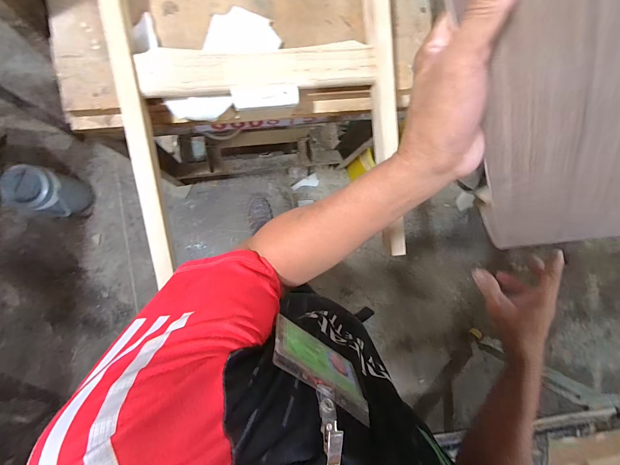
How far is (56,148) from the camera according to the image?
50.54 inches

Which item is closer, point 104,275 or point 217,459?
point 217,459

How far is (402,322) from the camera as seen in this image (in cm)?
158.3

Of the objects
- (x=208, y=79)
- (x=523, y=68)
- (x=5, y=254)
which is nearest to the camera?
(x=523, y=68)

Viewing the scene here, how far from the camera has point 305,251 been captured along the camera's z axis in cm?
31.4

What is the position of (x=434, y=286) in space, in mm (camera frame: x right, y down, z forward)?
(680, 297, 1641)

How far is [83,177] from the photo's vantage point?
4.413ft

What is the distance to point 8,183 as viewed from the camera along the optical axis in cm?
111.8

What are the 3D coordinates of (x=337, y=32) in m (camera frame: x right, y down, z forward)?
(0.057, -0.419, 0.631)

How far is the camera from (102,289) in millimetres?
1432

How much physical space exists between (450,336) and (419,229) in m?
0.608

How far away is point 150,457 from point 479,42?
310 mm

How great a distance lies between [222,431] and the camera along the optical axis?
191 mm

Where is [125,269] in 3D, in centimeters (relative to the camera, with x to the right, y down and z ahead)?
(-87.1, 17.5, 142.1)

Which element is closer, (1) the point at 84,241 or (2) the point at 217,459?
(2) the point at 217,459

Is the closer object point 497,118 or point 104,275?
point 497,118

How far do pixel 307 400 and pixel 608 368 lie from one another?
2432mm

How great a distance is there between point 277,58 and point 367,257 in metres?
1.145

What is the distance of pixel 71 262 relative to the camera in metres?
1.377

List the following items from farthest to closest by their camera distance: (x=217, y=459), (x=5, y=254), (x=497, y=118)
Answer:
1. (x=5, y=254)
2. (x=497, y=118)
3. (x=217, y=459)

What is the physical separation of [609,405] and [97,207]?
215.5cm

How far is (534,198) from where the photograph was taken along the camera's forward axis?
300mm

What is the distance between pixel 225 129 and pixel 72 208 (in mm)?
915
